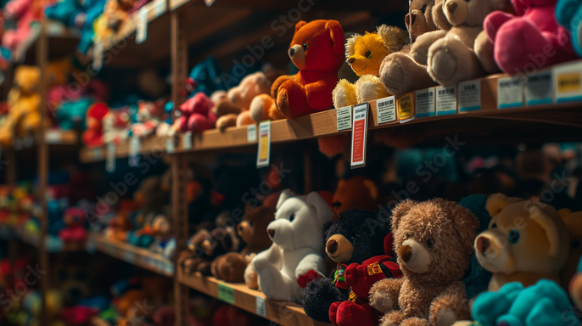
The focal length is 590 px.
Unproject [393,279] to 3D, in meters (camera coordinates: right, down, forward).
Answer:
(0.19, 0.22, 1.08)

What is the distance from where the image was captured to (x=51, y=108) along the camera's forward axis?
10.8 feet

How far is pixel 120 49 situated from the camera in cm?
270

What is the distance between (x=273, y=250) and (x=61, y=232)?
2.02 metres

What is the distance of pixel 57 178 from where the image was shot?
11.3 ft

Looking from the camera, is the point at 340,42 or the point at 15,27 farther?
the point at 15,27

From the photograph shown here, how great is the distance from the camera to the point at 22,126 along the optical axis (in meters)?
3.55

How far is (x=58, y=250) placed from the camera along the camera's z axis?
3.10 m

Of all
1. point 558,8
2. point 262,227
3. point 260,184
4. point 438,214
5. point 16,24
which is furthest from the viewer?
point 16,24

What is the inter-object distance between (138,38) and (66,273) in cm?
167

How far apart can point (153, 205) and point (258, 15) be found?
39.7 inches

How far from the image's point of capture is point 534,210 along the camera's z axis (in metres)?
0.89

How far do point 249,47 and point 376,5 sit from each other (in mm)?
771

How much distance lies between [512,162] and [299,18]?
0.95 metres

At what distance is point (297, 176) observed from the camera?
1.85 m

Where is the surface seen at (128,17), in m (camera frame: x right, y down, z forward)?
(-0.65, -0.58, 2.39)

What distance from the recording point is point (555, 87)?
0.72 meters

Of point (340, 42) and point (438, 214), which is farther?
point (340, 42)

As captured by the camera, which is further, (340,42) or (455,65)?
(340,42)

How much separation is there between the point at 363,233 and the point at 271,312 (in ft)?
1.11

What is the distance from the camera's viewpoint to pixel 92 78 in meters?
3.30

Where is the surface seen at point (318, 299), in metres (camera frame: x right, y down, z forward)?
(0.06, 0.28, 1.20)

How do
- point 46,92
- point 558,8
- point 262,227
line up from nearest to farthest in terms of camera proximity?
point 558,8 < point 262,227 < point 46,92
